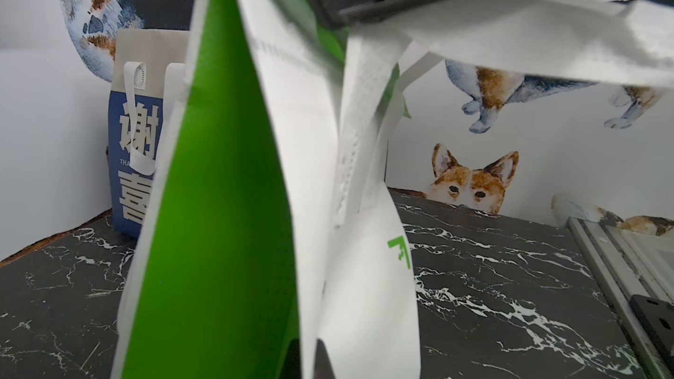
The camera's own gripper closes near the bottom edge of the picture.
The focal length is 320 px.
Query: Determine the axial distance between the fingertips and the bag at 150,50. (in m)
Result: 0.334 metres
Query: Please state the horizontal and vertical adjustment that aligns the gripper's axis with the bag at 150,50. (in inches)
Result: 7.3 inches left, 1.9 inches up
